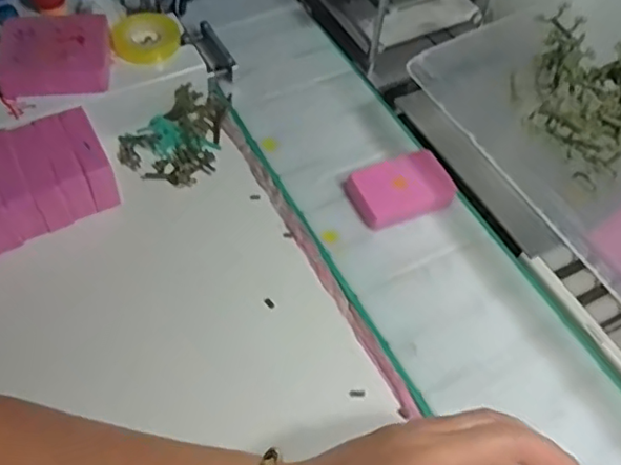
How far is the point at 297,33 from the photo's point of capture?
0.58 m

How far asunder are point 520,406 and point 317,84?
0.31 meters

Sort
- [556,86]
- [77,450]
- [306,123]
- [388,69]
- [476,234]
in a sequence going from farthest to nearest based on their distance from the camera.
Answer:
[388,69], [306,123], [476,234], [556,86], [77,450]

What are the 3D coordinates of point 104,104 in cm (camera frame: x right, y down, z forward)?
(-15.5, -9.6, 47.1)

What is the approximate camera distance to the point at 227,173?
489 millimetres

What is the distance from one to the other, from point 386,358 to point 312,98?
23.8 centimetres

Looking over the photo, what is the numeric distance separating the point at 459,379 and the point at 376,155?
0.623 ft

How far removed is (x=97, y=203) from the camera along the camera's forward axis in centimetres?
45.0

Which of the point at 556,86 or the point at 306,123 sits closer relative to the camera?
the point at 556,86

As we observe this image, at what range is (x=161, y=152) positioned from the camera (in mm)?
494

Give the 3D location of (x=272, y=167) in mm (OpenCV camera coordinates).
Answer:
(-30, -50, 485)

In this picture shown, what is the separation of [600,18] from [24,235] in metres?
0.49

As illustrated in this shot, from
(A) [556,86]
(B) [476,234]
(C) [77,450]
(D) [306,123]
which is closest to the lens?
(C) [77,450]

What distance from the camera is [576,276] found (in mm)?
463

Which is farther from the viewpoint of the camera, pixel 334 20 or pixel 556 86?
pixel 334 20

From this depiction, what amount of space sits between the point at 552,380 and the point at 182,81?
0.34 metres

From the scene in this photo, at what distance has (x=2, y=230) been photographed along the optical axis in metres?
0.42

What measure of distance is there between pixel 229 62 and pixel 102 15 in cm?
10.5

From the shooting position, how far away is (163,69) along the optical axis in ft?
1.60

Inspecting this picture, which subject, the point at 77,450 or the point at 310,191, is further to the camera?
the point at 310,191

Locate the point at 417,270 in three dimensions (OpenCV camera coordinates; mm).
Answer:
(73, 26, 443)

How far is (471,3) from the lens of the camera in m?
0.60

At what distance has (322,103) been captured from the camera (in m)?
0.53
